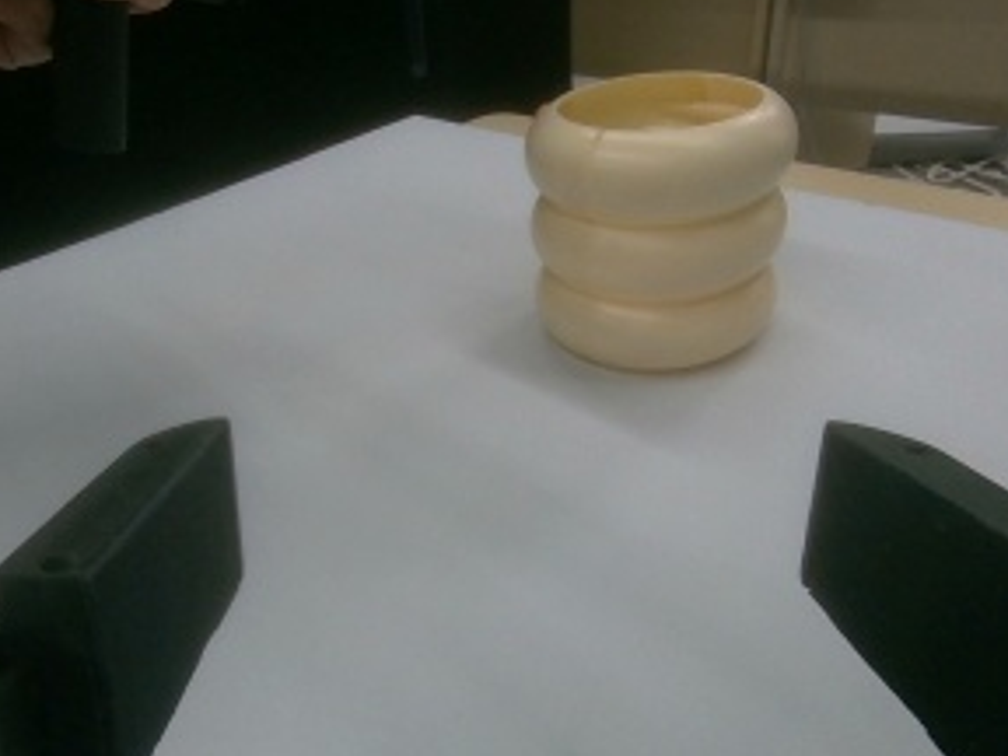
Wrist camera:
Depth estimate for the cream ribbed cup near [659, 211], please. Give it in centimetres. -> Approximately 27.2cm.
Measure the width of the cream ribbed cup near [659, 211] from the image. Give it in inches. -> Just about 3.8in.
